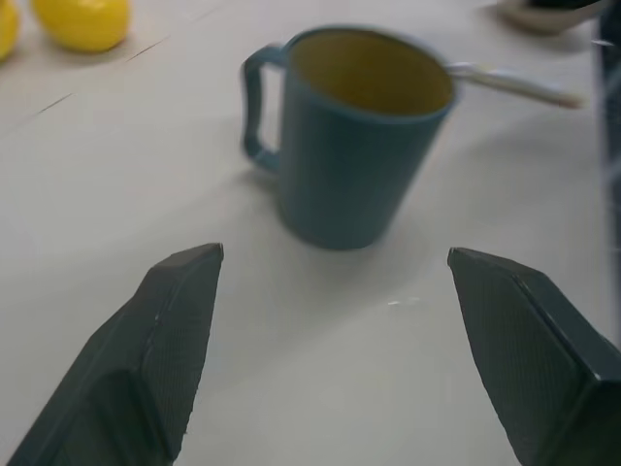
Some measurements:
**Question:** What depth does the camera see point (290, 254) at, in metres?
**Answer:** I'd estimate 0.22 m.

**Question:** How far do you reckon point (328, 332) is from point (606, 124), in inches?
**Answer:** I get 14 in.

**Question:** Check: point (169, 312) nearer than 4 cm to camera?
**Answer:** No.

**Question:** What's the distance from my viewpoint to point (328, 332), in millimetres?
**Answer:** Maybe 195 mm.

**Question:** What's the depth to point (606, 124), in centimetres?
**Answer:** Estimated at 35 cm.

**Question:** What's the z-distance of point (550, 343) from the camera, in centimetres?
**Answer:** The camera is 6 cm from point (550, 343).

